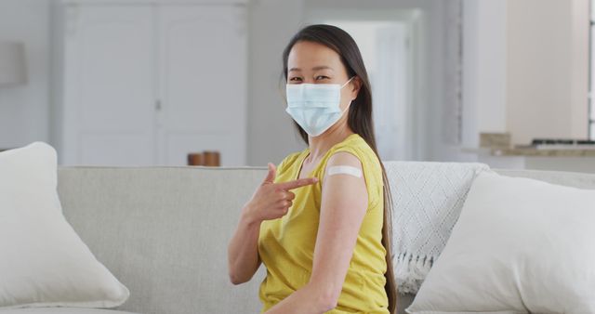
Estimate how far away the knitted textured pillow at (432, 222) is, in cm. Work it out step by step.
Edges: (414, 161), (414, 294)
True size: about 35.3 cm
Size in the image = 294 - 161 = 133 px
Focal length: about 880 px
Distance from the camera = focal length * true size / size in the image = 880 * 35.3 / 133 = 233.6 cm
